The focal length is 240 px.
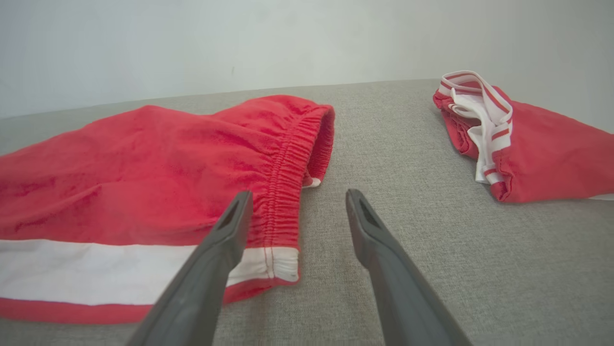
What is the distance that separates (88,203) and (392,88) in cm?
39.4

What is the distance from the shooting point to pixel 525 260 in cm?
14.7

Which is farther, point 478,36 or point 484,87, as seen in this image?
point 478,36

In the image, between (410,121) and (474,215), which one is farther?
(410,121)

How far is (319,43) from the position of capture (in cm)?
52.3

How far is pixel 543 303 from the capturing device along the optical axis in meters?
0.129

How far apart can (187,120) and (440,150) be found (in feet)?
0.729

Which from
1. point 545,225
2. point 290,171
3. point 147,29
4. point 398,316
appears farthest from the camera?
point 147,29

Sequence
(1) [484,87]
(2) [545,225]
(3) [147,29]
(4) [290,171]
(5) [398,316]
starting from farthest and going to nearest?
(3) [147,29] > (1) [484,87] > (2) [545,225] > (4) [290,171] > (5) [398,316]

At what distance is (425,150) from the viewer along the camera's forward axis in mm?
228

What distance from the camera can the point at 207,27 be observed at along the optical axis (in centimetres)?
49.7

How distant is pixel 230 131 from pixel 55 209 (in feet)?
0.427

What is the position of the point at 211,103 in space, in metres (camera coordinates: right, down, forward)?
(-0.138, -0.127, 0.333)

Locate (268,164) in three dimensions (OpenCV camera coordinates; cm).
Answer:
(-2.2, -1.5, 12.9)

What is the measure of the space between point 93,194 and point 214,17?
1.654 ft

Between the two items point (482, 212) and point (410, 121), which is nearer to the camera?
point (482, 212)

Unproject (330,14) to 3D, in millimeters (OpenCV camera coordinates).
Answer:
(48, -378, 492)

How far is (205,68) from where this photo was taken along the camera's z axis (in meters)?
0.546

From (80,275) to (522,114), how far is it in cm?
38.6

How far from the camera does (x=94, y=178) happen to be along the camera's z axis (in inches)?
6.41

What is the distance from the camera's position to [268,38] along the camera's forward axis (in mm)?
514

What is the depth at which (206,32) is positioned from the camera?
504mm

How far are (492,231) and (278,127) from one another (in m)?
0.163
